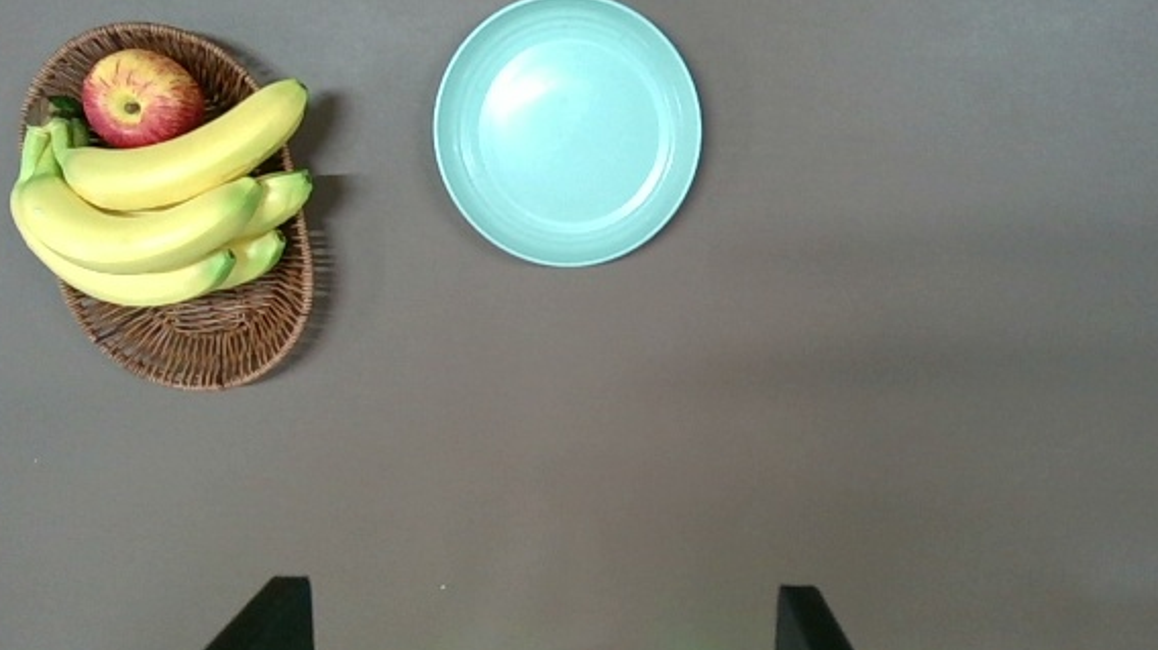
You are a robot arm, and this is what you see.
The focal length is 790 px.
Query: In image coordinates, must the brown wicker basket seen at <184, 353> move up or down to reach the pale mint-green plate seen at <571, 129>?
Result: up
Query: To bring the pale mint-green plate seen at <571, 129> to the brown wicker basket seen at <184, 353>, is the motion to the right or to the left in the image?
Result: left
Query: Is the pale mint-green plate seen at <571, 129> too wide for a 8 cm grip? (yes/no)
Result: Yes.
